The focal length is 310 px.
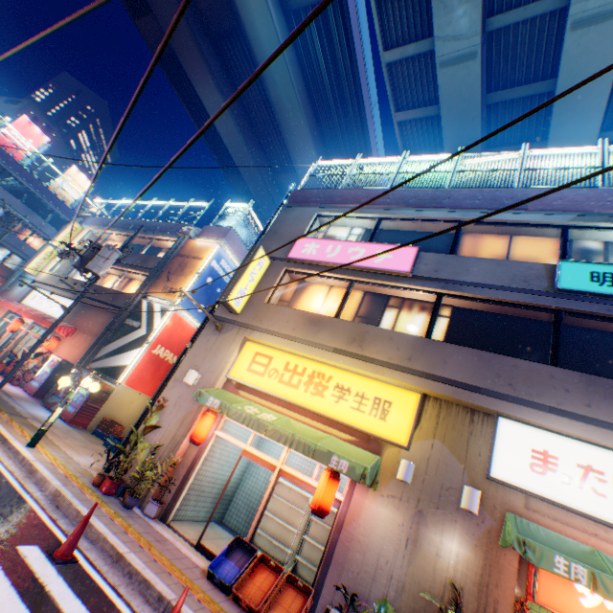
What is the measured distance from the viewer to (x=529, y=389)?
6.75 metres

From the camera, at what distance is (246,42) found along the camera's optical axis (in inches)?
817

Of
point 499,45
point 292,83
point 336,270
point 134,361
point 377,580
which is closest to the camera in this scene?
point 377,580

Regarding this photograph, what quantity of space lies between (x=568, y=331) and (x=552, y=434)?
9.65ft

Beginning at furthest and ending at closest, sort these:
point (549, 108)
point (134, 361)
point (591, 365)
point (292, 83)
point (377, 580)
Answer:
point (292, 83) > point (549, 108) > point (134, 361) > point (591, 365) > point (377, 580)

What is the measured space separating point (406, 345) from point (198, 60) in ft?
88.7

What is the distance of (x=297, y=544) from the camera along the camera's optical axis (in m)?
9.16

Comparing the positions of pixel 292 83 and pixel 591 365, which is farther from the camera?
pixel 292 83

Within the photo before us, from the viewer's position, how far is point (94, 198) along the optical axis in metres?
69.8

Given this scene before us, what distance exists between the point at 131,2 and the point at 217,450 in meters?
32.8

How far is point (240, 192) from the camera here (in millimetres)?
36344

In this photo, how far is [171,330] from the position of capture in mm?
16453

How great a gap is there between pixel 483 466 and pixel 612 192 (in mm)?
8687

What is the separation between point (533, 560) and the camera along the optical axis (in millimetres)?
4785

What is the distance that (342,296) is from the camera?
10625 mm

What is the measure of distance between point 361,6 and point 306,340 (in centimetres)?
2273

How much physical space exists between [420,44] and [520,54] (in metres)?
5.12

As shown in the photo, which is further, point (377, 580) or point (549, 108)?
point (549, 108)

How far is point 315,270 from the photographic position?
10.9 metres

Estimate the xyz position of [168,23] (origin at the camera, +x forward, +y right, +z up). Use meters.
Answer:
(21.88, -9.88, 20.20)

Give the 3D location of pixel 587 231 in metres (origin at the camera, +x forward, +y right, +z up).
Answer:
(8.73, 8.00, 2.14)

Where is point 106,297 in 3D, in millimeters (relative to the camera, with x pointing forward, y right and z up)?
(19078, -12431, 566)

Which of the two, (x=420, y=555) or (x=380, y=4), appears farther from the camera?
(x=380, y=4)
